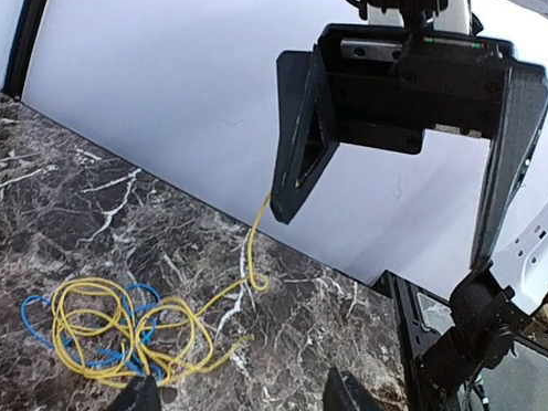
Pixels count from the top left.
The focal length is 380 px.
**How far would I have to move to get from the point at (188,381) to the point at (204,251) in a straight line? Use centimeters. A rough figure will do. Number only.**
18

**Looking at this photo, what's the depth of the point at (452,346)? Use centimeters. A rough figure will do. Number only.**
37

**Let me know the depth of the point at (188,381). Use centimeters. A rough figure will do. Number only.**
27

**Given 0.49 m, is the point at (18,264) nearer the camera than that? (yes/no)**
Yes.

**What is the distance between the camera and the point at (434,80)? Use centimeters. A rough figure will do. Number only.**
16

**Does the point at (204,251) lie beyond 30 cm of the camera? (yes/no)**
Yes.

